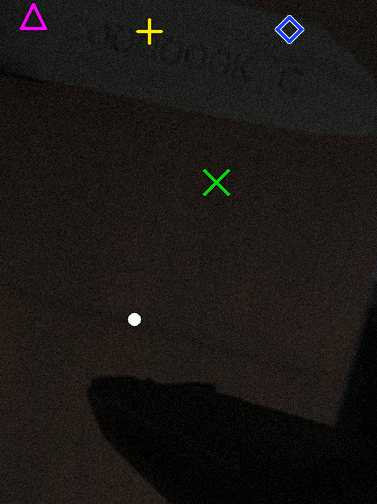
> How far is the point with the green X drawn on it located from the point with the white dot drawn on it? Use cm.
6.5 centimetres.
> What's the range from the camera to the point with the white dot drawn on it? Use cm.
29.5 centimetres.
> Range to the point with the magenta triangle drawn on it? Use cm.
26.2 centimetres.
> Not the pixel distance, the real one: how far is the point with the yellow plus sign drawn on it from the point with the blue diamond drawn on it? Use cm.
5.3 centimetres.
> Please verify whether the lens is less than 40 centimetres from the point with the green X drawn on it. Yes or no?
Yes.
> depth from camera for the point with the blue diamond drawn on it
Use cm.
26.6 centimetres.
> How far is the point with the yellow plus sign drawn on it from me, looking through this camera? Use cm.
26.4 centimetres.
